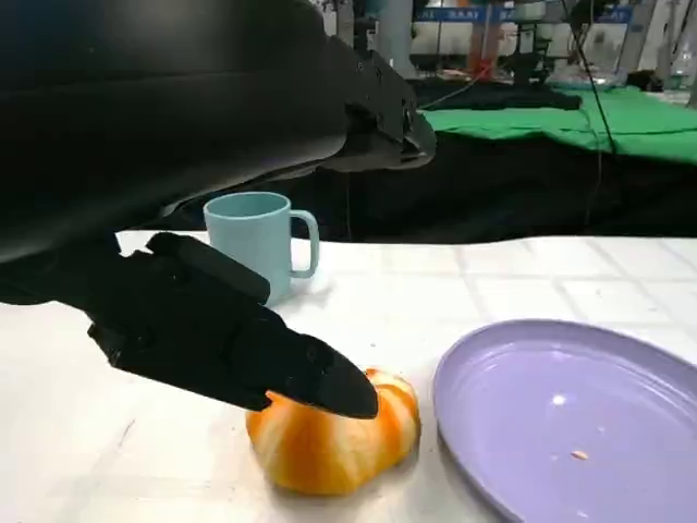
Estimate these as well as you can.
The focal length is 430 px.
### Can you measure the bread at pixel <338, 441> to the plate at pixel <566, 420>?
Approximately 6.3 inches.

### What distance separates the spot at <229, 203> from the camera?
16.8 inches from the camera.

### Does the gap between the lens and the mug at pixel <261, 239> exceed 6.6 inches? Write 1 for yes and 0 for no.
1

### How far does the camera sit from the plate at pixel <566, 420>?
Looks like 11.2 inches.

